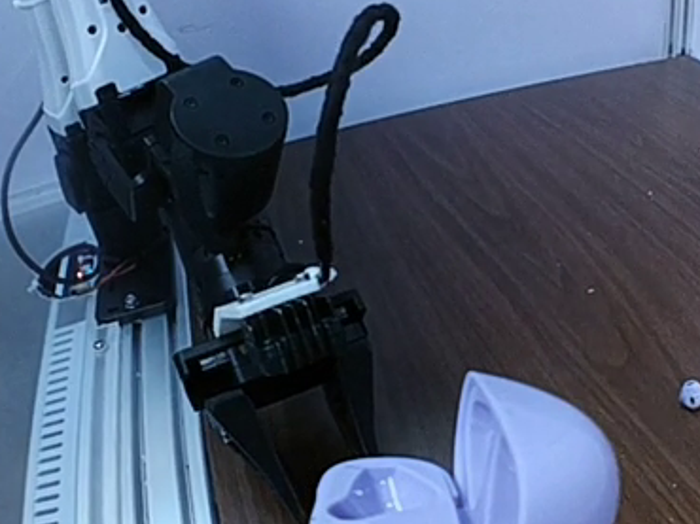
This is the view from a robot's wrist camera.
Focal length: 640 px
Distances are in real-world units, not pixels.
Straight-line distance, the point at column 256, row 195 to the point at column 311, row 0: 447 mm.
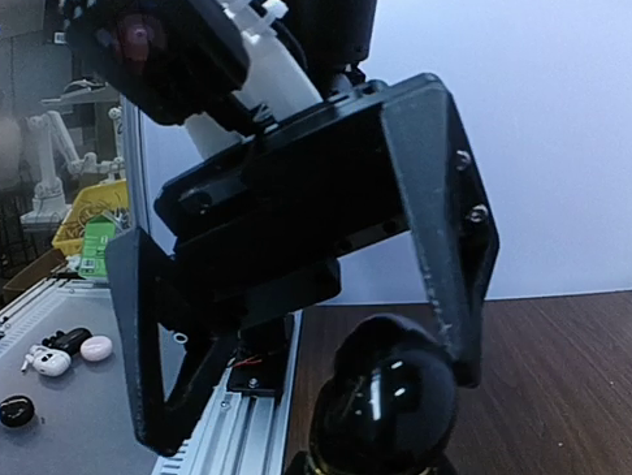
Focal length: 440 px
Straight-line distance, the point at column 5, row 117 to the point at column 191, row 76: 3138 mm.
